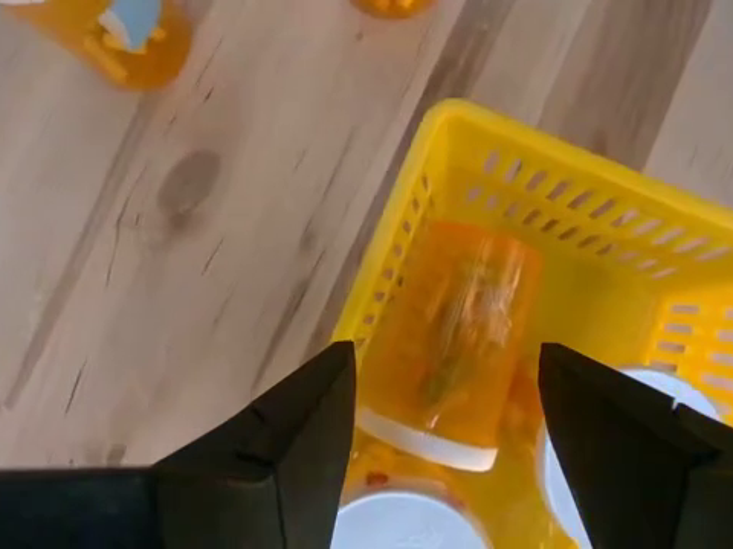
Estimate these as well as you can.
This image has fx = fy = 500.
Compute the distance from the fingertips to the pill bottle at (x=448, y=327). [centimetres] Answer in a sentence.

The pill bottle at (x=448, y=327) is 3.9 centimeters away.

